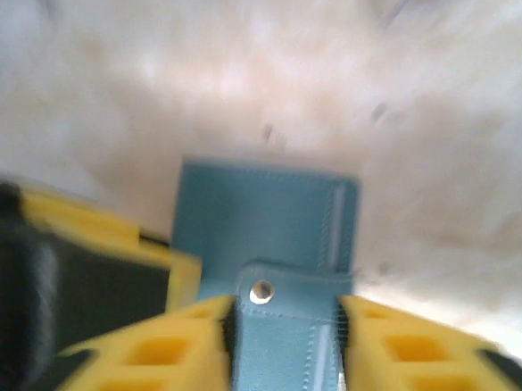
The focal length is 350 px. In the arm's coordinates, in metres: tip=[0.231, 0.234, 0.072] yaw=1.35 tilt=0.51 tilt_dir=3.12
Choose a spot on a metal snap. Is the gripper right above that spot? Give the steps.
Metal snap: pixel (262, 290)
Going straight down, the gripper lands at: (301, 271)
Error right in the image ≈ -0.017 m
Error up in the image ≈ -0.008 m
Image right, in the arm's axes = (cos(yaw), sin(yaw)) = (cos(1.35), sin(1.35)) = (0.219, 0.976)
Image up, in the arm's axes = (-sin(yaw), cos(yaw)) = (-0.976, 0.219)
Move = error right × image right + error up × image up = -0.017 × (0.219, 0.976) + (-0.008) × (-0.976, 0.219) = (0.004, -0.018) m
Goal = tip + move = (0.231, 0.234) + (0.004, -0.018) = (0.235, 0.216) m
Length of the move = √(0.004² + (-0.018)²) = 0.018 m
Lined up (within 0.02 m)? 0.018 < 0.02, so yes
